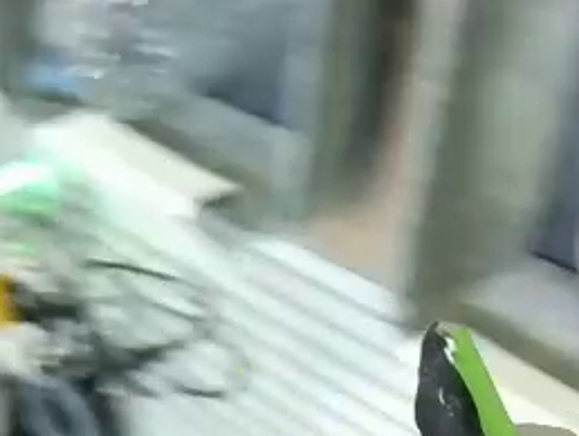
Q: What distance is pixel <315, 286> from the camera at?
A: About 28.7 inches.
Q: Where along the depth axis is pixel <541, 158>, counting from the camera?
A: About 16.0 inches.
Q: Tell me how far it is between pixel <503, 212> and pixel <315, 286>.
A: About 13.0 inches.
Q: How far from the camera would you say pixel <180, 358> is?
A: About 34.0 inches.
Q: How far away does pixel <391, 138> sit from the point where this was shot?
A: About 18.6 inches.
